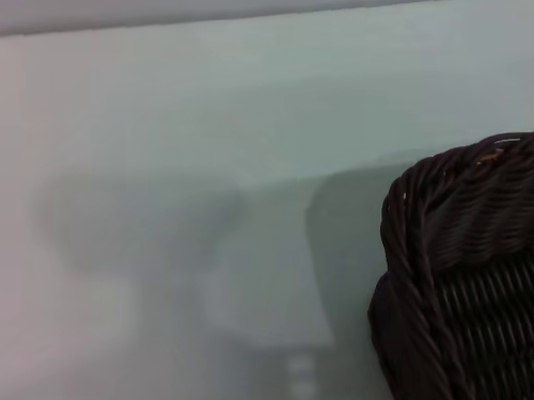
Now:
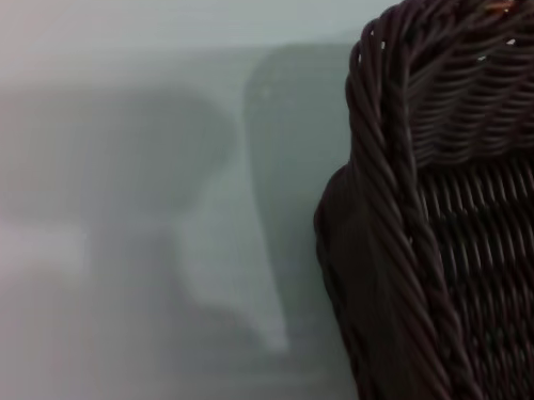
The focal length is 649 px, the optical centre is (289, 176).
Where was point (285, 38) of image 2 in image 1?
[337, 166]
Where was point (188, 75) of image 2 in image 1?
[263, 204]
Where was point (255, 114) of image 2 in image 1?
[317, 231]
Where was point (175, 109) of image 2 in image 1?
[255, 232]
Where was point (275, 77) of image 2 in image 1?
[330, 199]
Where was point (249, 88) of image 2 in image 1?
[311, 209]
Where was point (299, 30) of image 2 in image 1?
[347, 158]
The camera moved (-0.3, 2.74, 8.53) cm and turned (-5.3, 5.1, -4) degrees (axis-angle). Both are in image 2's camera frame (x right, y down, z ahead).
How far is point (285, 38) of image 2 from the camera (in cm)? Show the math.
Match in image 1: (337, 166)
Lens distortion: small
With the camera's turn undone = (337, 166) rotated by (5.3, -5.1, 4) degrees = (282, 107)
Shift in y = 107 − 38 = 69 px
Pixels from centre = 107 − 176 = -69 px
Depth = (focal length × move down − pixels from centre × move ahead) / shift = (649 × 2.74 − (-69) × 8.53) / 69 = (1778.26 − (-588.57)) / 69 = 2366.83 / 69 = 34.3 cm
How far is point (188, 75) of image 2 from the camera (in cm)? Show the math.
Match in image 1: (263, 204)
Lens distortion: small
With the camera's turn undone = (263, 204) rotated by (5.3, -5.1, 4) degrees = (205, 140)
Shift in y = 140 − 75 = 65 px
Pixels from centre = 140 − 176 = -36 px
Depth = (focal length × move down − pixels from centre × move ahead) / shift = (649 × 2.74 − (-36) × 8.53) / 65 = (1778.26 − (-307.08)) / 65 = 2085.34 / 65 = 32.1 cm
